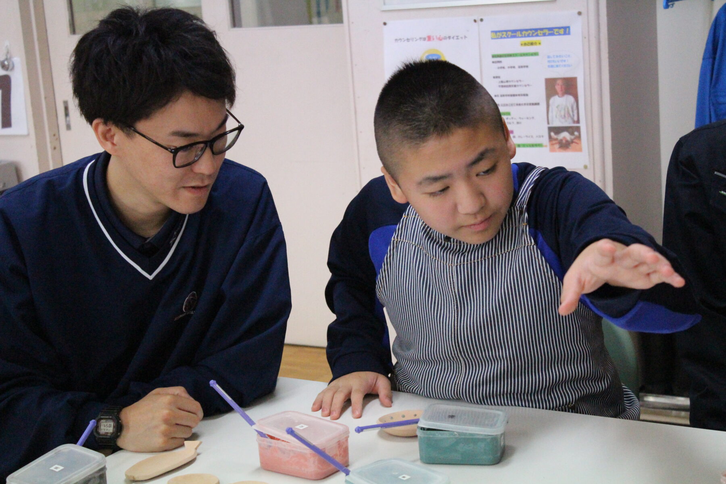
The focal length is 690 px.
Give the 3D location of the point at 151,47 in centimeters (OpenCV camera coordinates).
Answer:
(-39, -36, 128)

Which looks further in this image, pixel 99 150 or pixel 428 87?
pixel 99 150

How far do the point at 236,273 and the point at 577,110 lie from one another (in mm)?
1628

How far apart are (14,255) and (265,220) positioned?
0.49 m

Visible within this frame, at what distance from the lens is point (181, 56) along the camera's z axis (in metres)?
1.28

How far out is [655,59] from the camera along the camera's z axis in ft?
8.98

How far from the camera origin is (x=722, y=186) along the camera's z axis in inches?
60.6

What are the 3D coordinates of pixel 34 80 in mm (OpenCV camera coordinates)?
(-1707, -841, 3607)

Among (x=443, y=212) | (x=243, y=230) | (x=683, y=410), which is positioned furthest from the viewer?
(x=683, y=410)

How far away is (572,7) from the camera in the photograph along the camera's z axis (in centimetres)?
247

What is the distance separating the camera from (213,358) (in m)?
1.35

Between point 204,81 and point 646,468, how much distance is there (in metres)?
0.97

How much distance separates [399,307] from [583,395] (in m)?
0.39

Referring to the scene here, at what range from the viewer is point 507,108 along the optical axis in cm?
265

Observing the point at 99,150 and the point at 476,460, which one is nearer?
the point at 476,460

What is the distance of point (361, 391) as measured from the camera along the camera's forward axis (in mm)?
1268

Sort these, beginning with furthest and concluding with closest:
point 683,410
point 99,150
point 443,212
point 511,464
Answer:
1. point 99,150
2. point 683,410
3. point 443,212
4. point 511,464

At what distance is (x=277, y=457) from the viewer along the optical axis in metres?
1.04

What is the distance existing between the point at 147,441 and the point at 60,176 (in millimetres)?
583

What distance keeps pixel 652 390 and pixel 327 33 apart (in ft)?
6.70

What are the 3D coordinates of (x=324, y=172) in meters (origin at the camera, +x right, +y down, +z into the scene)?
(-0.18, -0.33, 3.32)

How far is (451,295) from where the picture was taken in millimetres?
1339

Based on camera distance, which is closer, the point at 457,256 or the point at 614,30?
the point at 457,256
